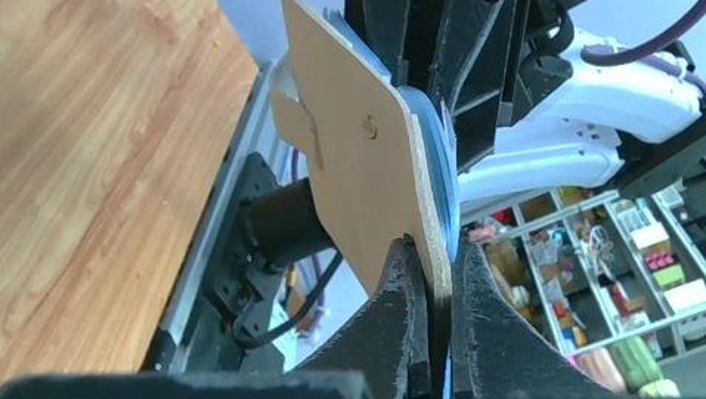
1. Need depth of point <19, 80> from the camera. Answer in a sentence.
It's 37.5 cm away.
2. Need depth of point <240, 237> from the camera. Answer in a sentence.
It's 52.5 cm away.
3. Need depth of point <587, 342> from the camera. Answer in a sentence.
It's 426.9 cm away.
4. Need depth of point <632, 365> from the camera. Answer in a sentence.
It's 393.4 cm away.
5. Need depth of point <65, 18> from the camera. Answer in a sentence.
It's 43.8 cm away.
